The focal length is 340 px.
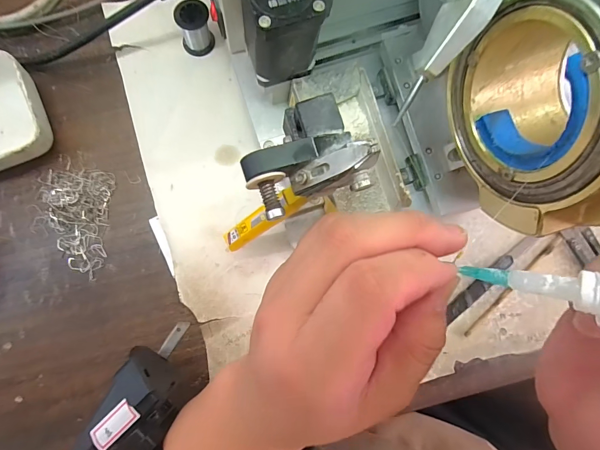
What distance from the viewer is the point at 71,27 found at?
0.287 m

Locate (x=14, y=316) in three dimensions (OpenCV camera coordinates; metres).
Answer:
(-0.236, 0.075, 0.261)

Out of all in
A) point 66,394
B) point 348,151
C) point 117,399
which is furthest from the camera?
point 66,394

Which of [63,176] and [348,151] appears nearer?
[348,151]

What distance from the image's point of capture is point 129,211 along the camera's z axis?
0.280 meters

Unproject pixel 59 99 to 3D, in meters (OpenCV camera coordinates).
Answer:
(-0.207, -0.108, 0.282)

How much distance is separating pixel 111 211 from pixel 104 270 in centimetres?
5.0

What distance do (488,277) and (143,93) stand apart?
0.287 metres

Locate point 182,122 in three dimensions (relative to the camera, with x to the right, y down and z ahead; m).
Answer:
(-0.100, -0.086, 0.285)

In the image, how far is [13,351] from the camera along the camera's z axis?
0.256 m

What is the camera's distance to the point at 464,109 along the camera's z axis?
189 mm

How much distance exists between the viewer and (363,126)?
26.5 centimetres

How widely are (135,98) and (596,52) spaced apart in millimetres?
294

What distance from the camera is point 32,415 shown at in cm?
25.4

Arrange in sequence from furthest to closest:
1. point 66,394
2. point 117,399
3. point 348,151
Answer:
point 66,394, point 117,399, point 348,151

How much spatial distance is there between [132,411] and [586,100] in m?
0.264

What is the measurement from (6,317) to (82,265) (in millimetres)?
75

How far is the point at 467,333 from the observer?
0.961 feet

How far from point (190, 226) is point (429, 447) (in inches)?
11.92

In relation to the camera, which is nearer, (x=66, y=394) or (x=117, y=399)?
(x=117, y=399)

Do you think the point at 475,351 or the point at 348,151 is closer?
the point at 348,151

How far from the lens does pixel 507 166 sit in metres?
0.173

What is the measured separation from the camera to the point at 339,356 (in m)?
0.116
